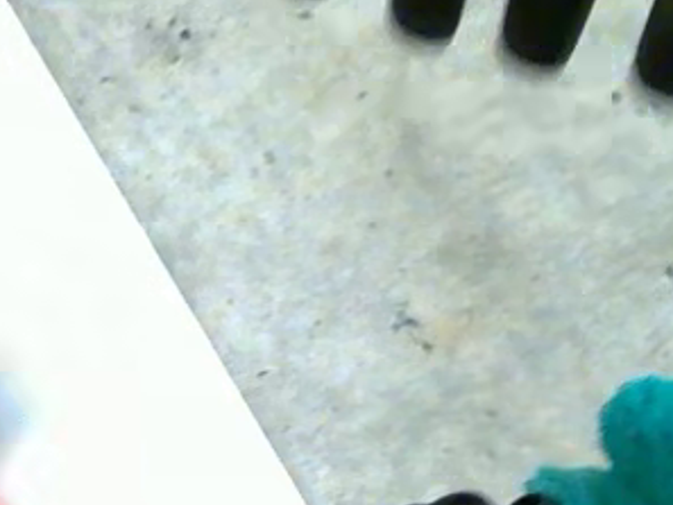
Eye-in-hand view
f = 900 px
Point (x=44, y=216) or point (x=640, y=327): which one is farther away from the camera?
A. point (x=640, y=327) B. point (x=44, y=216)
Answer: A
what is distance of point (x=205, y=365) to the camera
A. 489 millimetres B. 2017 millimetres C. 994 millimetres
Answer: A
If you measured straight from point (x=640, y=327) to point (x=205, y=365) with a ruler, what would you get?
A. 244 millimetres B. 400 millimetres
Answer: A
